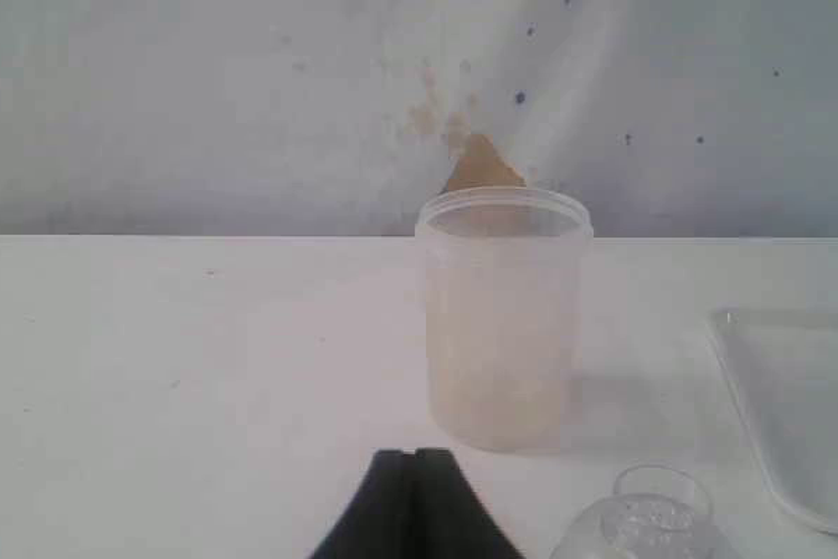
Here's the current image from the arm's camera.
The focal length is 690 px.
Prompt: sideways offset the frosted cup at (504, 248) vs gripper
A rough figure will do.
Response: right 0.05 m

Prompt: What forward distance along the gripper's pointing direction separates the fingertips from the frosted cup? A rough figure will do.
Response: 0.23 m

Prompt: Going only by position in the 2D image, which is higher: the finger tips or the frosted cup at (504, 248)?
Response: the frosted cup at (504, 248)

